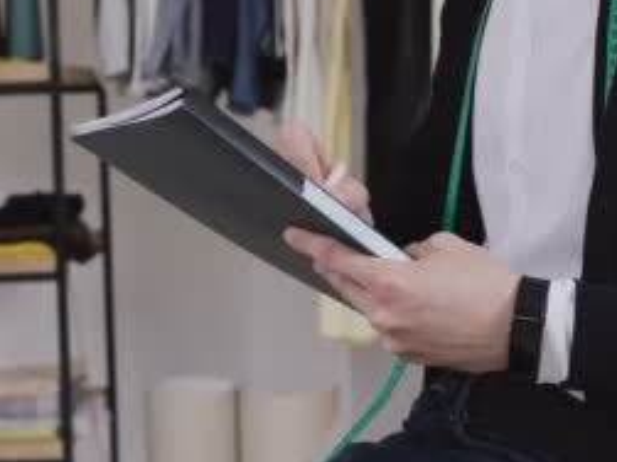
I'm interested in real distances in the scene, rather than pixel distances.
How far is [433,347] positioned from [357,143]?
251 cm

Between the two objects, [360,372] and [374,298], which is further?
[360,372]

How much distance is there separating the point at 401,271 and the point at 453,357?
2.5 inches

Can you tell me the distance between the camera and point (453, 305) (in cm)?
87

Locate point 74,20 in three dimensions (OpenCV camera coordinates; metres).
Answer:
(-0.63, -0.57, 3.89)

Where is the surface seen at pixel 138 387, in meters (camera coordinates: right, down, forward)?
(-0.48, 0.44, 4.10)

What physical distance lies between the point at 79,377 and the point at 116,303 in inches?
33.0

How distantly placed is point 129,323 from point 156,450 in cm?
83

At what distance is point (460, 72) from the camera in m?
1.21

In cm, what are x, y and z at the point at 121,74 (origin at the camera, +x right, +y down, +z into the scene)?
(-44, -37, 342)

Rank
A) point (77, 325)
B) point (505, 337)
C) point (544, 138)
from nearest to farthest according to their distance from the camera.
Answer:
point (505, 337) < point (544, 138) < point (77, 325)

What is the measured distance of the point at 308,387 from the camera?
163 inches

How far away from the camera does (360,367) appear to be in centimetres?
377

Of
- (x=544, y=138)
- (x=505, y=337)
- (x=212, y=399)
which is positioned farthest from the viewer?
(x=212, y=399)

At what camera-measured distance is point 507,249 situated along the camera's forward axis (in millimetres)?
1070

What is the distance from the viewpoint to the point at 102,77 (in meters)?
3.46

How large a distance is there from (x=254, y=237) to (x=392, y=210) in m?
0.28

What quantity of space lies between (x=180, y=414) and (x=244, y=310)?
1.02m

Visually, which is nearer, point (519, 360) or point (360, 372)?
point (519, 360)

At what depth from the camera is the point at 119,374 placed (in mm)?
4088

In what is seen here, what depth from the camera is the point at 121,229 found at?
403 centimetres

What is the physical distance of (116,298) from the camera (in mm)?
4054

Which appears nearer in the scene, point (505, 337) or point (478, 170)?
point (505, 337)
